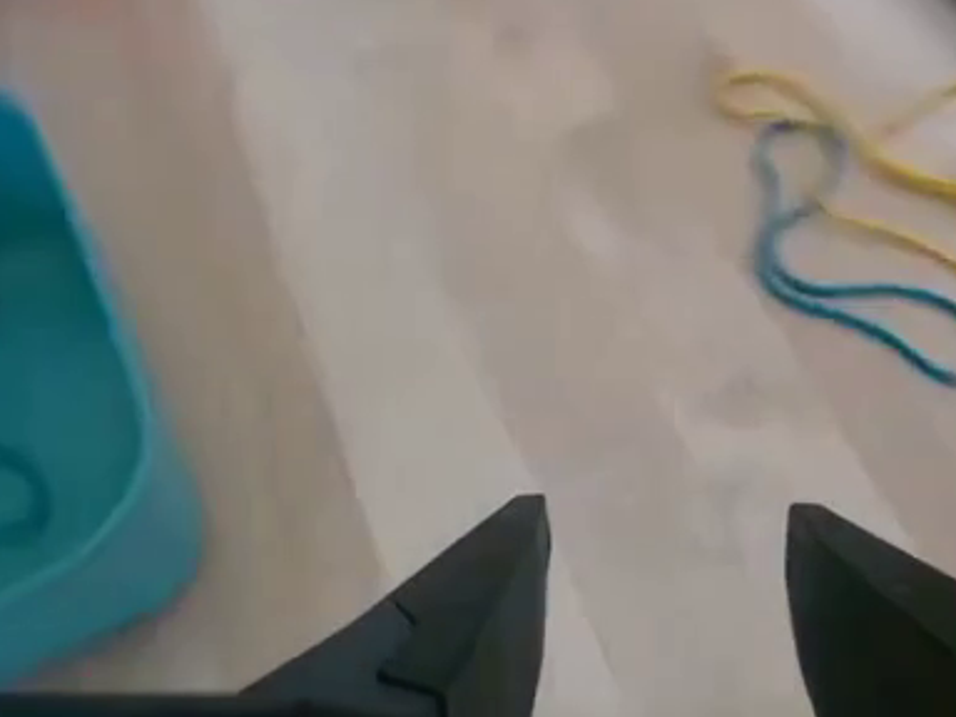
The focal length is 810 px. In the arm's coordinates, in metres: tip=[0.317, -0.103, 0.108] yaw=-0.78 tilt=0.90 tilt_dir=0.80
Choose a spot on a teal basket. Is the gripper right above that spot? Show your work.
Teal basket: pixel (1, 511)
Going straight down, the gripper lands at: (643, 699)
Offset right in the picture ≈ -0.177 m
Offset up in the picture ≈ 0.046 m
Picture right, in the arm's axes = (cos(yaw), sin(yaw)) = (cos(-0.78), sin(-0.78)) = (0.711, -0.703)
Picture up, in the arm's axes = (-sin(yaw), cos(yaw)) = (0.703, 0.711)
Move = offset right * picture right + offset up * picture up = -0.177 * (0.711, -0.703) + 0.046 * (0.703, 0.711) = (-0.094, 0.157) m
Target = tip + move = (0.317, -0.103) + (-0.094, 0.157) = (0.223, 0.054) m
Length of the move = sqrt((-0.094)^2 + 0.157^2) = 0.183 m
Lined up (within 0.02 m)? 0.183 >= 0.02, so no
